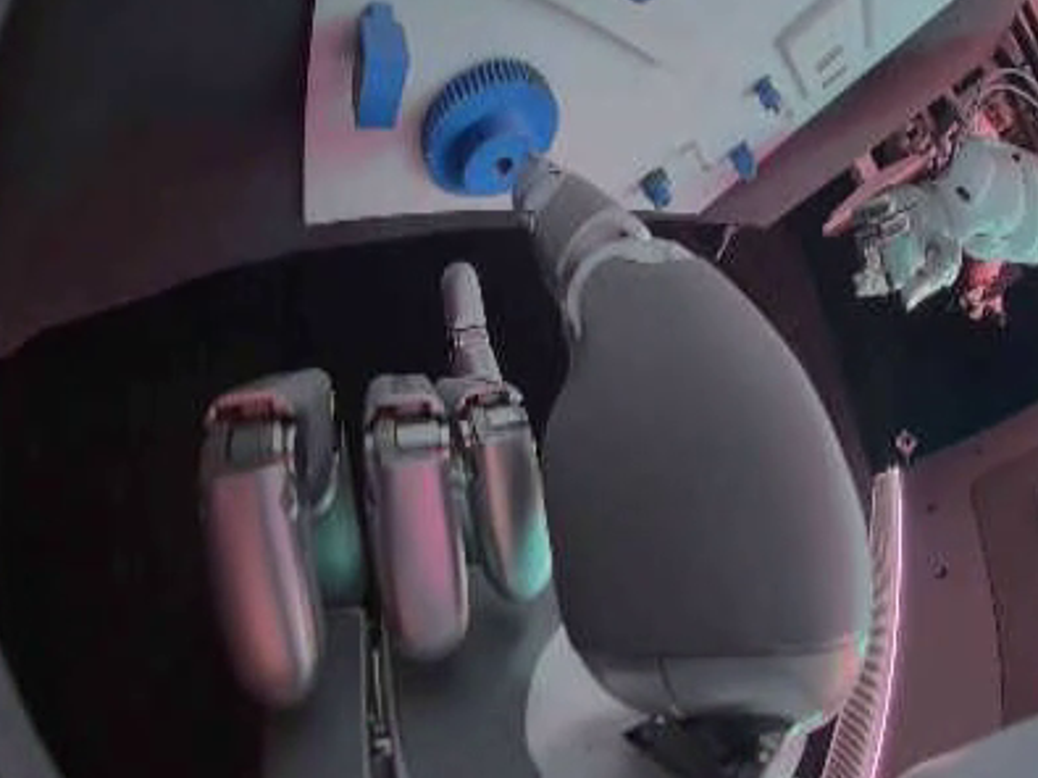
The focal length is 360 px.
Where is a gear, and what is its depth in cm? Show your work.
Position in the image: (487, 130)
Edges: (433, 181), (539, 75)
Span in pixels = sqrt((539 - 433)**2 + (181 - 75)**2) = 150 px
Real span ~ 5.6 cm
Distance from the camera = focal length * real span / span in pixels = 360 * 5.6 / 150 = 13.4 cm
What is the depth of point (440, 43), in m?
0.102
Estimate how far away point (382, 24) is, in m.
0.077
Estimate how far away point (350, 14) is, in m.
0.077
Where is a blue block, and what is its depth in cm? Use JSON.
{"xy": [379, 67], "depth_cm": 7.4}
